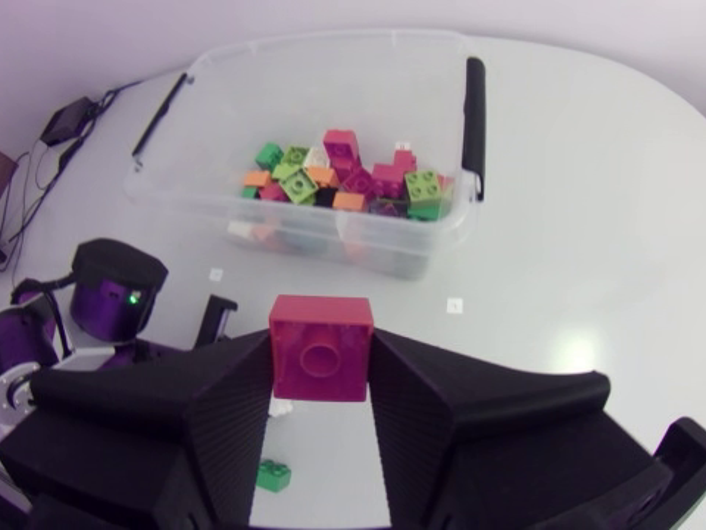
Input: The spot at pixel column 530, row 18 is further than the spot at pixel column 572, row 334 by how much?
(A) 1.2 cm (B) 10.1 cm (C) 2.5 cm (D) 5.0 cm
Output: B
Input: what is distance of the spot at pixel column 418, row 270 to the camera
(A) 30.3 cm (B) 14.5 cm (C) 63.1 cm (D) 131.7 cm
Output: A
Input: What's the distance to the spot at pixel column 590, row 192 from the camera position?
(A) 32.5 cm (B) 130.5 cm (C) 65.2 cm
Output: A
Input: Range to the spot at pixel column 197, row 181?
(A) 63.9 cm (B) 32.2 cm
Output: B
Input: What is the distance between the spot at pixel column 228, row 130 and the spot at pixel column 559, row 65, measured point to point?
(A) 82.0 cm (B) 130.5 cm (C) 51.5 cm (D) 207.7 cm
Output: C
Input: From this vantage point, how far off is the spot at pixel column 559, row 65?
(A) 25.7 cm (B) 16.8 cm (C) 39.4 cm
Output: C
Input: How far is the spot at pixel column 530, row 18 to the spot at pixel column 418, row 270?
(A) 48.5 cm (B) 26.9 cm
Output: A
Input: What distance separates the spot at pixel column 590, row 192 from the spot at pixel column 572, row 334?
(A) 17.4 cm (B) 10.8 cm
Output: A
